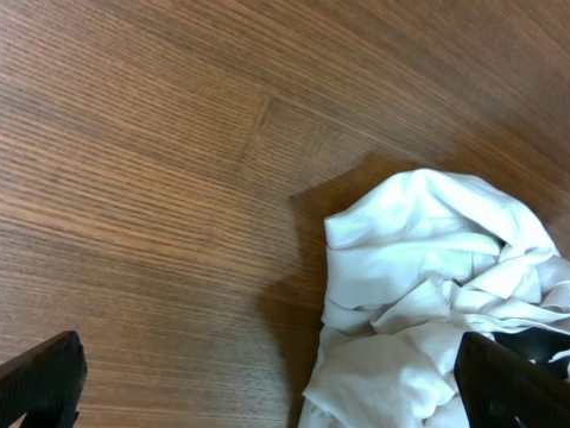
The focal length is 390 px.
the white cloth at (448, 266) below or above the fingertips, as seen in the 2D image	Above.
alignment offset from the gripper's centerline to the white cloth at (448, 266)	102 millimetres to the right, then 54 millimetres down.
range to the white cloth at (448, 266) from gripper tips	165 millimetres.
